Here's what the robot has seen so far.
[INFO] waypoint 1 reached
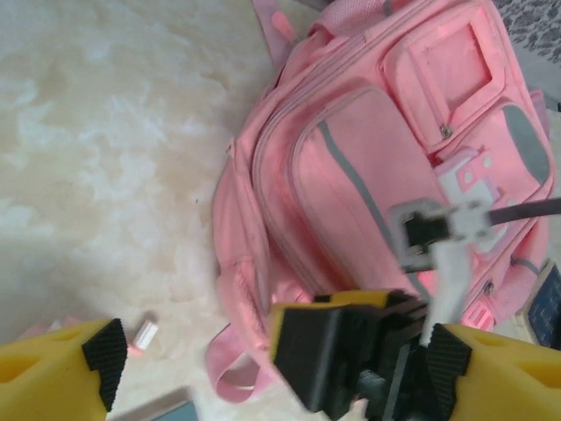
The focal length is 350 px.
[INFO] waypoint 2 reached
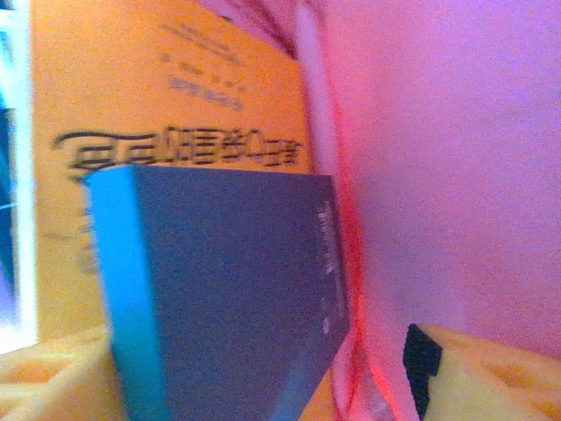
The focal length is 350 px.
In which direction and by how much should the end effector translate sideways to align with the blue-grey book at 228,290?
Left: 0.013m
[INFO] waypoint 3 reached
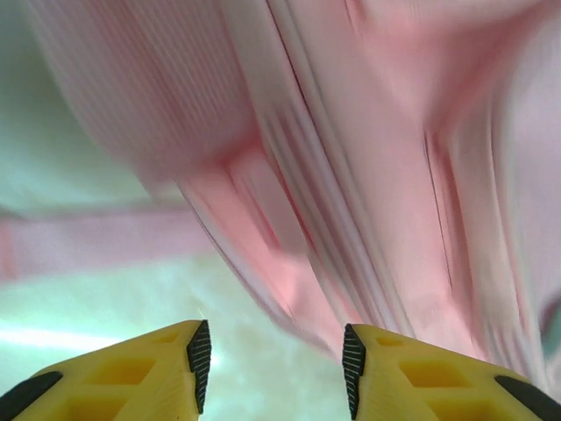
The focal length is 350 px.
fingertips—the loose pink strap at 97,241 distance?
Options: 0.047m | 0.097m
0.097m
